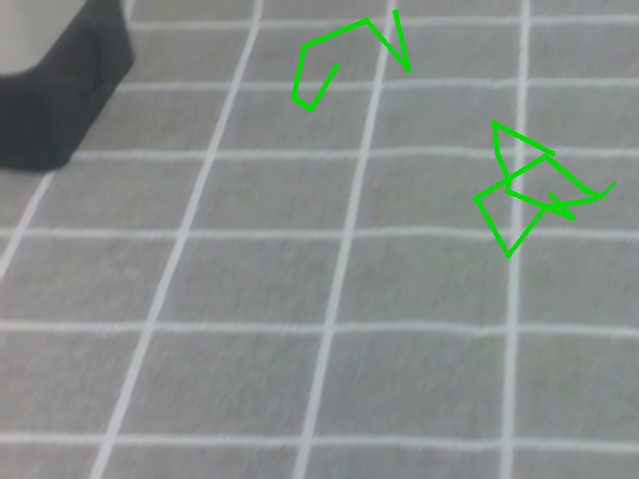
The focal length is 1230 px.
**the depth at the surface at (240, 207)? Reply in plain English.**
In this image, the depth of the surface at (240, 207) is roughly 37.1 cm.

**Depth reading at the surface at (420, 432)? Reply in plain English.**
By my estimate, the surface at (420, 432) is 29.3 cm from the camera.

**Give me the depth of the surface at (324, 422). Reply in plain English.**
Along the camera's viewing axis, the surface at (324, 422) is 29.9 cm out.

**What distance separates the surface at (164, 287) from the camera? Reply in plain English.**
From the viewpoint of this photo, the surface at (164, 287) is 34.7 cm away.

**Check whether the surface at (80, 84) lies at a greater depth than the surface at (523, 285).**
Yes

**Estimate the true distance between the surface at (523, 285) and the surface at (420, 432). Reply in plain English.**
Measured in 3D, the distance from the surface at (523, 285) to the surface at (420, 432) is 5.8 cm.

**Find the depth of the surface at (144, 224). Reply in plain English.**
The surface at (144, 224) sits 37.0 cm from the camera.

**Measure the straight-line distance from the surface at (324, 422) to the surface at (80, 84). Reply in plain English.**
Going straight from the surface at (324, 422) to the surface at (80, 84) covers 15.8 cm.

